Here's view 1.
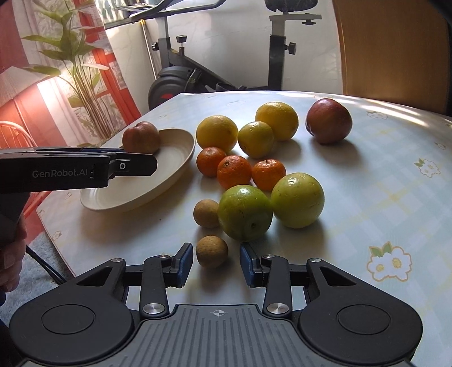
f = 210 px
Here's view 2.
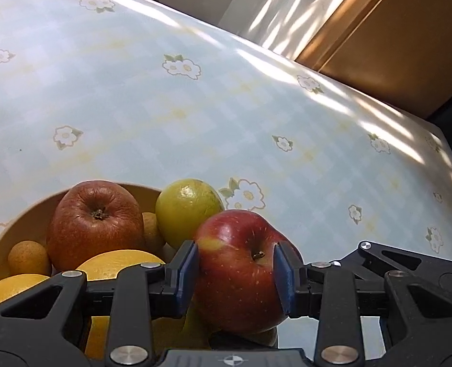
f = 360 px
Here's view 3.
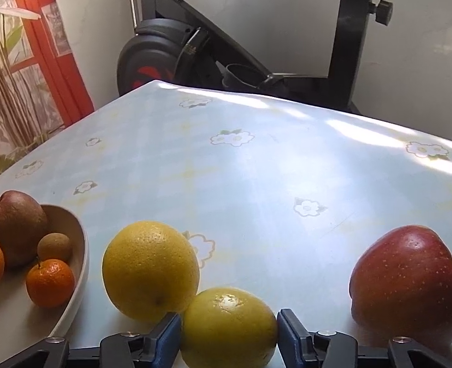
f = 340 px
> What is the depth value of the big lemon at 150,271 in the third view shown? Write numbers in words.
Seventeen centimetres
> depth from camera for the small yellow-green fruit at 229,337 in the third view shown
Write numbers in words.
Twelve centimetres
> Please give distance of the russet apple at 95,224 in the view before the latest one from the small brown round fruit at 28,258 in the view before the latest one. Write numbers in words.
Five centimetres
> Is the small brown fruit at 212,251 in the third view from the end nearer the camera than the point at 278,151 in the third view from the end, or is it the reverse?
The small brown fruit at 212,251 in the third view from the end
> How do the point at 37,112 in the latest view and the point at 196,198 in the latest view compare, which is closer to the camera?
The point at 196,198 in the latest view
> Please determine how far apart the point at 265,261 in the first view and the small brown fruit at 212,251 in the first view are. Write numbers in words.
Five centimetres
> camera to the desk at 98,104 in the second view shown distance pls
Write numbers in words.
Thirty centimetres
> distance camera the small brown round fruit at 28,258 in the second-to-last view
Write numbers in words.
Eighteen centimetres
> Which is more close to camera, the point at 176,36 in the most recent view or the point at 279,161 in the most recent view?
The point at 279,161 in the most recent view
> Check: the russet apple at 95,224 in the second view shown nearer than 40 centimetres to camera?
Yes
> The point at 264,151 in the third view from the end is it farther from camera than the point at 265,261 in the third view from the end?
Yes
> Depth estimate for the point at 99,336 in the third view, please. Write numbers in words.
Nineteen centimetres
